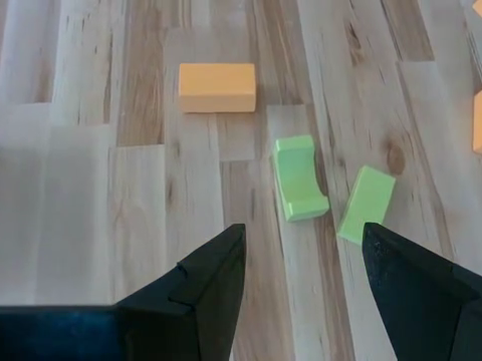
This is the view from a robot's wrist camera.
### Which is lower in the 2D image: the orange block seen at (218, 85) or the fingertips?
The fingertips

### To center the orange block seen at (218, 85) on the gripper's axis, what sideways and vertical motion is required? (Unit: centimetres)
5.9 to the left / 4.0 up

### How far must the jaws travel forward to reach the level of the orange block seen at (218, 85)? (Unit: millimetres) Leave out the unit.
173

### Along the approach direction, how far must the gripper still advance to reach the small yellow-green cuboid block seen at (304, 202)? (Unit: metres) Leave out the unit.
0.123

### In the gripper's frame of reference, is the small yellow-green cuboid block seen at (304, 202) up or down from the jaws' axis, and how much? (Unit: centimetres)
3.9 down

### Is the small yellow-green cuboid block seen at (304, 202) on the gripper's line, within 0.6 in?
No

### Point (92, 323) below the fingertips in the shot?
Yes

